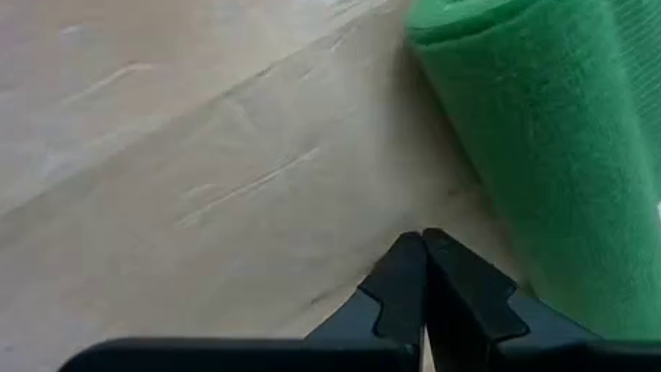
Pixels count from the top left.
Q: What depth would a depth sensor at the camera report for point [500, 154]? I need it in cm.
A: 9.3
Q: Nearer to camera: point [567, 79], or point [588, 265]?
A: point [567, 79]
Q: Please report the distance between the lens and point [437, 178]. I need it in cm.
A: 10.7
